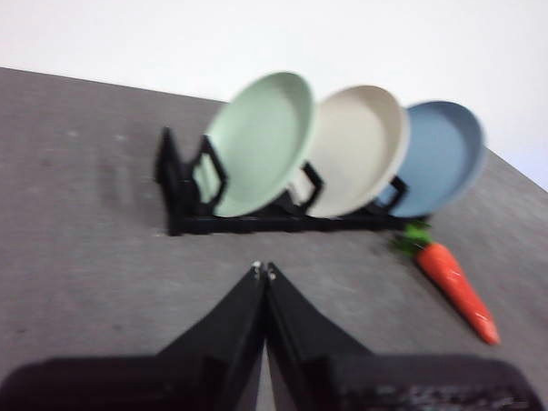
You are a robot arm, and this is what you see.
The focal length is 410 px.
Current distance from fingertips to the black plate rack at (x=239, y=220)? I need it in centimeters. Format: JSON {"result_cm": 37.3}
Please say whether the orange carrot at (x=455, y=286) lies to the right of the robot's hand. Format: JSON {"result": true}
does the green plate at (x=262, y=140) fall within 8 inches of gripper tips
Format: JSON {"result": false}
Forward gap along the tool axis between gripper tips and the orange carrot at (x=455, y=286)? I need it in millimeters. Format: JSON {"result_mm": 320}
